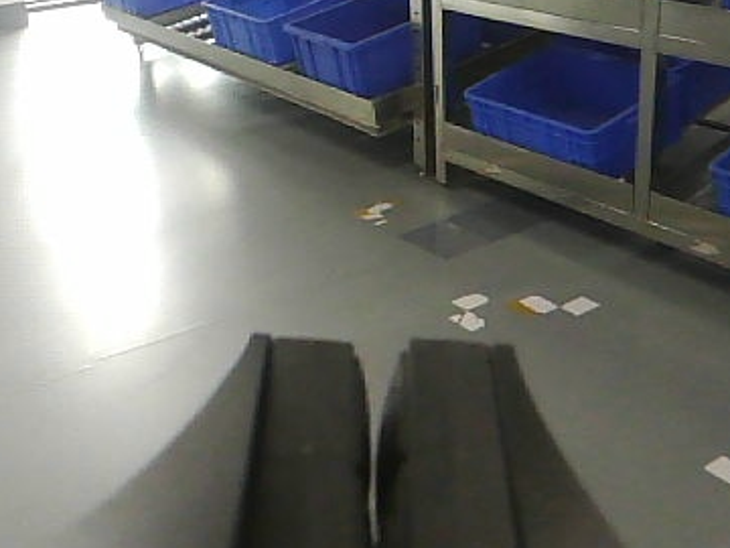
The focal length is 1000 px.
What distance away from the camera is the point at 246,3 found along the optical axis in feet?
10.216

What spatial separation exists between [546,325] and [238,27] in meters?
1.518

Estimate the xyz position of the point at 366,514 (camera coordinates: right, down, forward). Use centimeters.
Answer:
(0.0, 2.1, 8.9)

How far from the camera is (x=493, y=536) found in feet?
0.271

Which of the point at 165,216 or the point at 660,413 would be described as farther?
the point at 165,216

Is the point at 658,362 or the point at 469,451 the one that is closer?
the point at 469,451

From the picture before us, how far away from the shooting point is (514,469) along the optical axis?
9.2cm

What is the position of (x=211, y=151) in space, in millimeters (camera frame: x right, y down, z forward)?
(-444, -355, 2872)

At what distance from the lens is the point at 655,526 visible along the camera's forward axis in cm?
141.0

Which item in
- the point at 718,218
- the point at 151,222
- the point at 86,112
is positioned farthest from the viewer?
the point at 86,112

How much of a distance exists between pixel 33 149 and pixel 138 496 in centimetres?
307.6

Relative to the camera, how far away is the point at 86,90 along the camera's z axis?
3.490 metres

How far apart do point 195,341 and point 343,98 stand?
3.120 feet

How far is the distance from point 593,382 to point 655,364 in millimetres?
124

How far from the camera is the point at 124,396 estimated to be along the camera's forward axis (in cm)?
176.4

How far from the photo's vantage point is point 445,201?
244.2 centimetres

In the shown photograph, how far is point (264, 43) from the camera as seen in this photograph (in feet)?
9.363

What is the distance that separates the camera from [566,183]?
2165mm

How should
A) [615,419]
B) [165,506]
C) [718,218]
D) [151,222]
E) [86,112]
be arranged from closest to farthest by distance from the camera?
[165,506] → [615,419] → [718,218] → [151,222] → [86,112]

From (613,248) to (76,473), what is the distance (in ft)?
3.953

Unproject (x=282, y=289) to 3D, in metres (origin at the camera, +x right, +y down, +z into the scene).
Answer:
(-0.171, 0.032, 2.092)

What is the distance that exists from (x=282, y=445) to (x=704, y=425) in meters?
1.614

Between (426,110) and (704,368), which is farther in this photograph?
(426,110)
